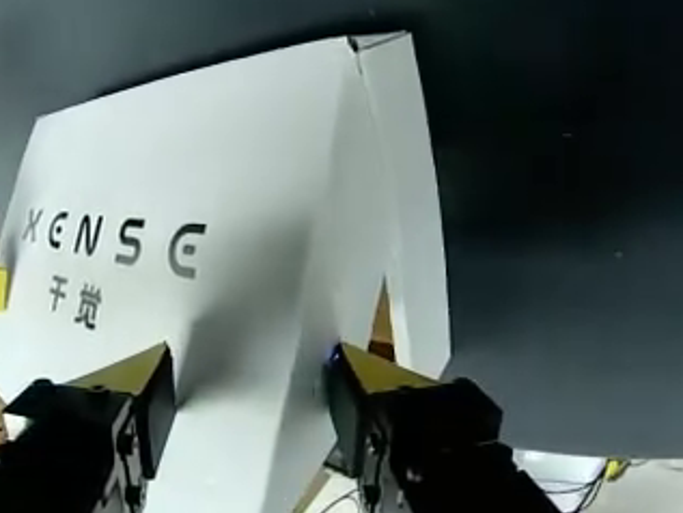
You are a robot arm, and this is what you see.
[request] In terms of distance to the camera, which is greater: the spot at (x=102, y=345) or the spot at (x=255, y=473)?
[reply] spot at (x=102, y=345)
[request] In terms of distance to the camera, which is greater: the spot at (x=406, y=48) or the spot at (x=472, y=192)?
[reply] spot at (x=472, y=192)
[request] In terms of distance to the camera, which is greater: the spot at (x=255, y=156) or the spot at (x=85, y=220)?
[reply] spot at (x=85, y=220)
